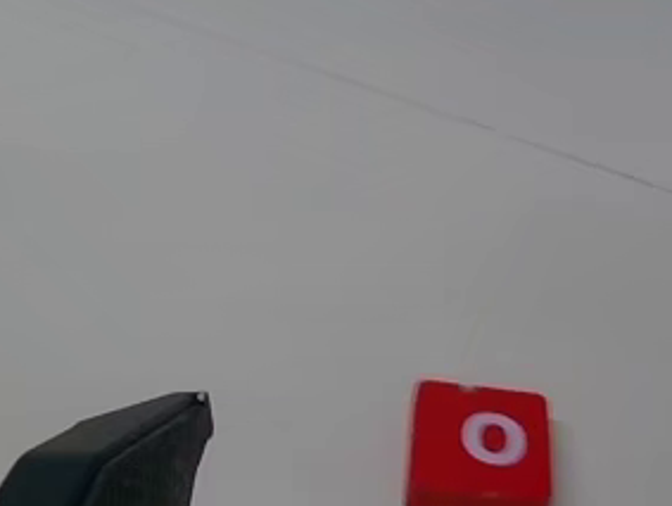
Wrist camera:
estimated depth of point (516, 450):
21 cm
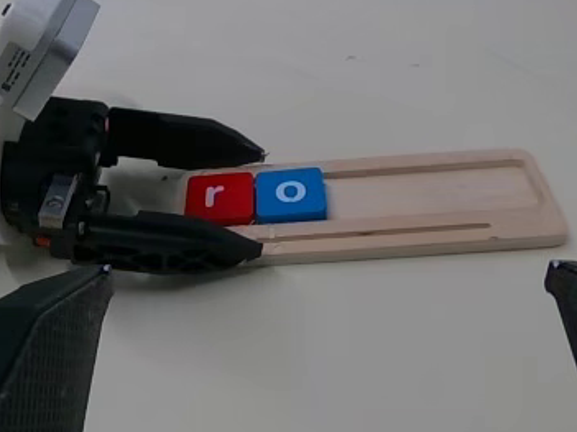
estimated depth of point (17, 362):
7 cm
